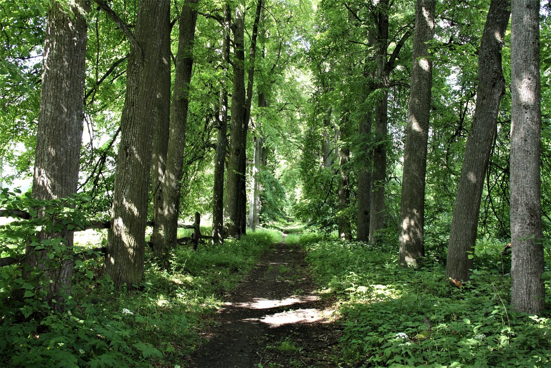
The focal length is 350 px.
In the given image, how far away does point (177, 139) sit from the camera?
10.2 m

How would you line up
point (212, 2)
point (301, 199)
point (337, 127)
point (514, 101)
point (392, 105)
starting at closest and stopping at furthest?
point (514, 101) → point (212, 2) → point (392, 105) → point (337, 127) → point (301, 199)

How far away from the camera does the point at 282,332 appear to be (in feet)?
19.7

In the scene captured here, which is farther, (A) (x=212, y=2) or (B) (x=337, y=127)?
(B) (x=337, y=127)

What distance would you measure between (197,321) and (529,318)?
4.96m

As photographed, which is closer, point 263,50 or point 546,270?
point 546,270

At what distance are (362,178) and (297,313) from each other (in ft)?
27.7

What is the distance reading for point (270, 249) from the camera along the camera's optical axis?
19.5 m

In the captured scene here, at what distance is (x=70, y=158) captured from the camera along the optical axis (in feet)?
15.5

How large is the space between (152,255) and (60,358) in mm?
5730

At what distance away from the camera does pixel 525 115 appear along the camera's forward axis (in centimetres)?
475

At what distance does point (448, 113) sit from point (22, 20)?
390 inches

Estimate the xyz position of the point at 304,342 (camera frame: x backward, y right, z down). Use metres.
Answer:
(-5.59, 0.47, 2.52)

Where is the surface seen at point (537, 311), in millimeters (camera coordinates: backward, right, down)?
(-4609, 3449, 1675)

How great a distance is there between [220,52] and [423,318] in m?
14.0

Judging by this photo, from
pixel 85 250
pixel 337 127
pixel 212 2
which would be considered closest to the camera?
pixel 85 250

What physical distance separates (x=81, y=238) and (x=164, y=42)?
676 centimetres

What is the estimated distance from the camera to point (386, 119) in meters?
12.8

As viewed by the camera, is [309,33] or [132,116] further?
[309,33]

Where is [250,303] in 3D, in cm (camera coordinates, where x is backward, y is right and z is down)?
(-791, -55, 269)

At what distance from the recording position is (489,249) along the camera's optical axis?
5.20 metres

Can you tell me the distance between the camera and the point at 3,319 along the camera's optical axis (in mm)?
3736

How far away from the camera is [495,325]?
433 centimetres
